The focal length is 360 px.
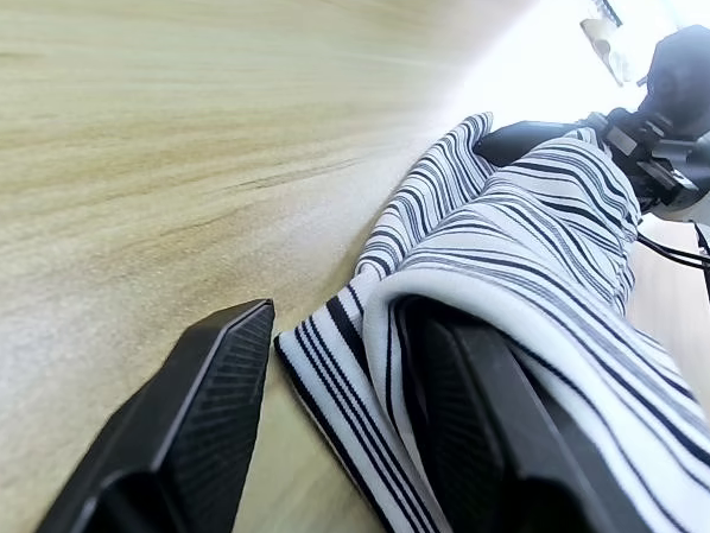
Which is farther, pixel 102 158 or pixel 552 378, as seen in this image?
pixel 102 158

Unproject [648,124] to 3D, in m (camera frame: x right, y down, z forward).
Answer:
(0.180, -0.087, 0.227)

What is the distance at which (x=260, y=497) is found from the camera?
0.271ft

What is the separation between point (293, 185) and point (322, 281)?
39 millimetres

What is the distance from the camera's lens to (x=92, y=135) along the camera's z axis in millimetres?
97

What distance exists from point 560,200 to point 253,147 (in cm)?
13.5

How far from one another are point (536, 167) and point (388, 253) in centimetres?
10.2

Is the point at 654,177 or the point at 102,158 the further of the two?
the point at 654,177

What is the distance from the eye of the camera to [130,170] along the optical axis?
10.1 cm

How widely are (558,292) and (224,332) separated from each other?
3.21 inches

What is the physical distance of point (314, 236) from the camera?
0.430 feet

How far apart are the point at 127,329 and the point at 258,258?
0.04 meters

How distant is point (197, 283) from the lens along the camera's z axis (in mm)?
98

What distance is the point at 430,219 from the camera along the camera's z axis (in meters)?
0.16

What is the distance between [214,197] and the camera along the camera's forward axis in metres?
0.11

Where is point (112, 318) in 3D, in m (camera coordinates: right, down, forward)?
(-0.056, 0.012, 0.082)

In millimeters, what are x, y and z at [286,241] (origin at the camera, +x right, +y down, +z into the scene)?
(-23, -8, 122)

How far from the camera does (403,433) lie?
88 millimetres

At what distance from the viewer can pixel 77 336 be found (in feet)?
0.25

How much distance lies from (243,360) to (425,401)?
1.72 inches

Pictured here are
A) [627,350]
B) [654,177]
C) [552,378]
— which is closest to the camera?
[552,378]

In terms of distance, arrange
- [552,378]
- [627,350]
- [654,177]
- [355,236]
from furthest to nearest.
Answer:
[654,177]
[355,236]
[627,350]
[552,378]

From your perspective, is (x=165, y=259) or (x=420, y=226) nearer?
(x=165, y=259)
